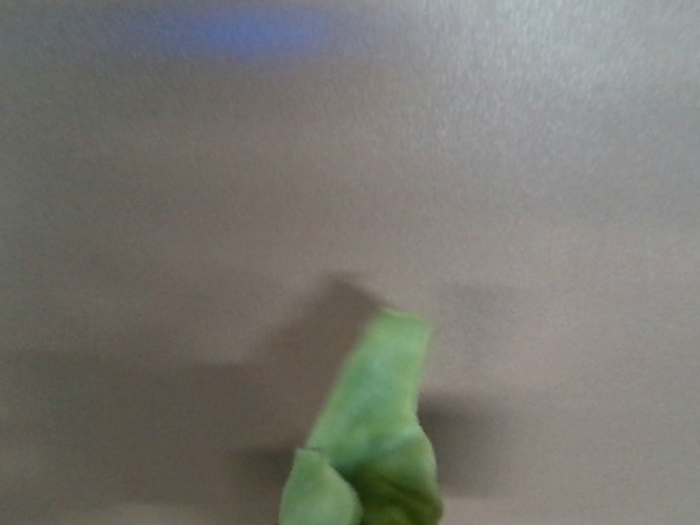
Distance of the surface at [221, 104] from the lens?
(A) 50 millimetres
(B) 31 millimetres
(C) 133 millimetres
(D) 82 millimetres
C
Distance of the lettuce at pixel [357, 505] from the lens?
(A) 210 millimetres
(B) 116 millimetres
B
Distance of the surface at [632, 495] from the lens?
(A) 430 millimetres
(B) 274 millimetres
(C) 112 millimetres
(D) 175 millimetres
D
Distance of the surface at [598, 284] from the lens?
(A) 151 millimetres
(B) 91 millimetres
A
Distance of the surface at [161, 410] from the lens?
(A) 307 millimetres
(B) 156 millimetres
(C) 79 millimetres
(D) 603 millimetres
B
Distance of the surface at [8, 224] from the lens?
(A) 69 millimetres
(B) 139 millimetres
B
